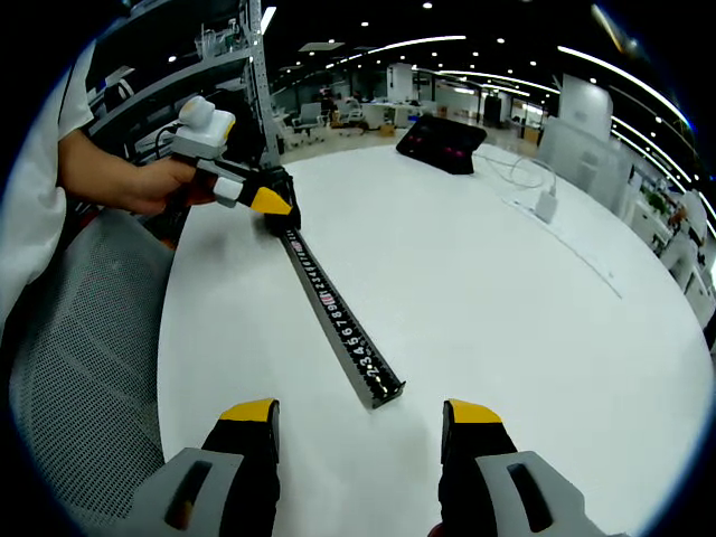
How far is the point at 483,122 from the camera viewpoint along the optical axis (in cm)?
414.4

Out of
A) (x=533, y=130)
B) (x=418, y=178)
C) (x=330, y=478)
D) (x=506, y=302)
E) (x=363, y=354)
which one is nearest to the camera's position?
(x=330, y=478)

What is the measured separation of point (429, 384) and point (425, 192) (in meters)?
0.33

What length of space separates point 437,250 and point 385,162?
36.3cm

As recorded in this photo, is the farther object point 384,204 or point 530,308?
point 384,204

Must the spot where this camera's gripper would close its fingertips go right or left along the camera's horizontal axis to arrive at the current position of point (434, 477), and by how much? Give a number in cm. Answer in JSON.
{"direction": "right", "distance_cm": 4.4}

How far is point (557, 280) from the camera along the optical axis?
21.2 cm

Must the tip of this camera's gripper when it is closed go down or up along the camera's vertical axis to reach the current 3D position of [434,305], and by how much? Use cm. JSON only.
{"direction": "up", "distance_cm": 4.3}

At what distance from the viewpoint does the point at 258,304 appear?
21.8 centimetres

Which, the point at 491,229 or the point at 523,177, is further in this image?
the point at 523,177

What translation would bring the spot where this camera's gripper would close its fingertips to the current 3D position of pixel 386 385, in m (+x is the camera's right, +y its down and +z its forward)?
(0.014, 0.006, 0.024)

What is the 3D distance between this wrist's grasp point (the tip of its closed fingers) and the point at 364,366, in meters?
0.04

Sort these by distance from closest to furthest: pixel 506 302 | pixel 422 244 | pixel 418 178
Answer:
pixel 506 302
pixel 422 244
pixel 418 178

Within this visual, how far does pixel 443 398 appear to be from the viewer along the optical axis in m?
0.15

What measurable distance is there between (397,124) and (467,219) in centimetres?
427.0

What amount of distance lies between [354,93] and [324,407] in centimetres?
632.6

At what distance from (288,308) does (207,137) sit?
8.53 inches

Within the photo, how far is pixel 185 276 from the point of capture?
0.881 feet

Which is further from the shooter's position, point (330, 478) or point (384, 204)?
point (384, 204)

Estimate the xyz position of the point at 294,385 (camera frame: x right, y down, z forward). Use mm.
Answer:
(-48, 74, 159)

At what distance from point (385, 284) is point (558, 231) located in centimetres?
31.8

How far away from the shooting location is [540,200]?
12.68 inches

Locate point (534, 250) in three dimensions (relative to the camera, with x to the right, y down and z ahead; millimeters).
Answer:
(230, -46, 249)

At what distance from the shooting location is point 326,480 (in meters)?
0.11

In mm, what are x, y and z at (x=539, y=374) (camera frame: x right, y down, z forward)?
(150, 75, 146)

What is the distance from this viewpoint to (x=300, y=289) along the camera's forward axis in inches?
9.24

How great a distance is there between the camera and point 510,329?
0.586 feet
